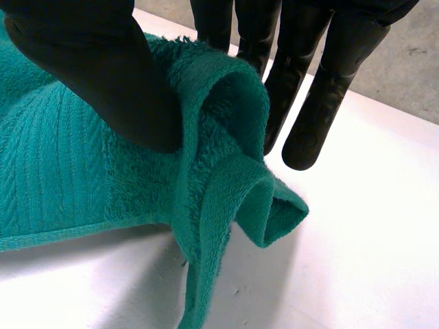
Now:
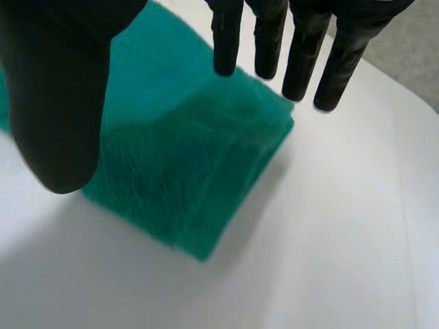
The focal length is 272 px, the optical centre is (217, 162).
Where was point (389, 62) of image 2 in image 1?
[437, 112]
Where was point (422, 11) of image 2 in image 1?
out of view
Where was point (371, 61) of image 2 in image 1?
[416, 113]
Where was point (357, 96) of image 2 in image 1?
[425, 162]
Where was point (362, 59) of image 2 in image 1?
[406, 113]
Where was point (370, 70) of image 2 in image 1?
[420, 125]
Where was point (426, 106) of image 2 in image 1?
out of view
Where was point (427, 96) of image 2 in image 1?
out of view
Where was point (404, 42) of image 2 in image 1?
out of view
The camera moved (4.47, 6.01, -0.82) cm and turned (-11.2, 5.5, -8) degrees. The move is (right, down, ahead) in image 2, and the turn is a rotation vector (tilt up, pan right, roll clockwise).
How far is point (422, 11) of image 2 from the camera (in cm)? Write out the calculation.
Same point in image 1: out of view, so can't triangulate
Depth by eye ≈ 48.7 cm
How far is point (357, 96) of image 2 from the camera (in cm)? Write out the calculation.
Same point in image 1: (425, 162)
Lens distortion: small
Without the rotation = (425, 162) rotated by (11.2, -5.5, 8) degrees = (390, 136)
Disparity in y = 136 − 96 = 40 px
Pixels from centre = 136 − 162 = -26 px
Depth = (focal length × move down − pixels from centre × move ahead) ÷ disparity = (272 × 6.01 − (-26) × (-0.82)) ÷ 40 = (1634.72 − 21.32) ÷ 40 = 1613.4 ÷ 40 = 40.3 cm
